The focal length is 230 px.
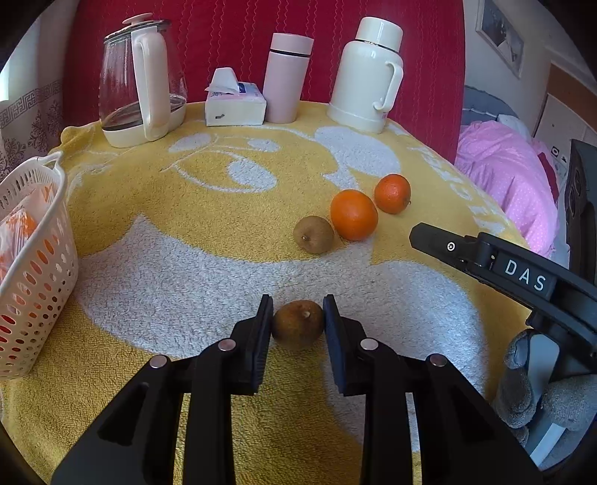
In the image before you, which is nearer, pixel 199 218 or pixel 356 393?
pixel 356 393

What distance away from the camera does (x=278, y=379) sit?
0.108 metres

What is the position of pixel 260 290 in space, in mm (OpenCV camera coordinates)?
(-23, 30, 143)

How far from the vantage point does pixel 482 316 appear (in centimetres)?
15.0

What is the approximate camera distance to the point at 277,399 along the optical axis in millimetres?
100

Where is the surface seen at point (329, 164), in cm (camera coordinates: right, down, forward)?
(4.0, -9.7, 26.3)

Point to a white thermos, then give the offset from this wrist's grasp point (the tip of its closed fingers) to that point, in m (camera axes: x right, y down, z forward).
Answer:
(368,75), offset (0.131, -0.343, 0.187)

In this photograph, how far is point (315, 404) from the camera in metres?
0.101

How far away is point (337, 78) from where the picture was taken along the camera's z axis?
366 mm

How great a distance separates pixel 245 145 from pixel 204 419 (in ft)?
0.898

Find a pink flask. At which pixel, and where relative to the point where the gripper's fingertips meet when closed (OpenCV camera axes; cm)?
[285,78], offset (-1.7, -29.5, 15.9)

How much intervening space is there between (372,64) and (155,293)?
45.6 cm

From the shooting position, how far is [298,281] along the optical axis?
15.3cm

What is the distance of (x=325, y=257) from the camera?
17.1 cm

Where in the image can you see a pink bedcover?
(503, 172)

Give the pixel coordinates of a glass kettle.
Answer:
[141, 82]

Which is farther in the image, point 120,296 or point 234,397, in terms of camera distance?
point 120,296

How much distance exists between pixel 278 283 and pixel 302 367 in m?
0.057

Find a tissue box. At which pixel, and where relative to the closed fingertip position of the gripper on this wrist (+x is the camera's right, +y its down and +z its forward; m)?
(234, 100), offset (-0.092, -0.251, 0.155)

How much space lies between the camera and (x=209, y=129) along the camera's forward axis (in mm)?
298

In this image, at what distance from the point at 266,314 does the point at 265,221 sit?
0.098 m

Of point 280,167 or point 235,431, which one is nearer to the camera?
point 235,431

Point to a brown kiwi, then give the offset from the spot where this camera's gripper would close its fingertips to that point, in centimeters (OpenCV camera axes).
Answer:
[297,325], offset (0.1, 0.3, -2.8)
